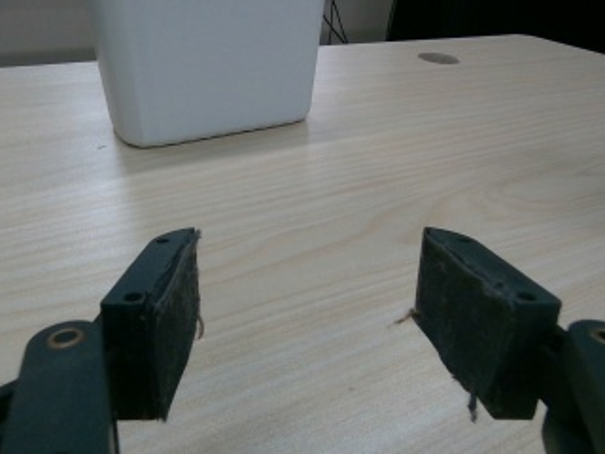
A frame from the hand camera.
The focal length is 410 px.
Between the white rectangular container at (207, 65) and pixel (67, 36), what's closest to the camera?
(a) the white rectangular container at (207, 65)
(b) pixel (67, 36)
a
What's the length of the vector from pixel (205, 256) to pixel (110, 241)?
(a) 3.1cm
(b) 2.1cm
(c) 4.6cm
c
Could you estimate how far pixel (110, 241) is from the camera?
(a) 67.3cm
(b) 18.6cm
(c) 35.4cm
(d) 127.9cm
b
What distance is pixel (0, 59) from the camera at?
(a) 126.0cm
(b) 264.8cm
a
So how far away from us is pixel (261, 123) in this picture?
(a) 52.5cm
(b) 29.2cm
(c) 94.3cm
b
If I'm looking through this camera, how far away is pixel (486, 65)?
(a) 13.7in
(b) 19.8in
b
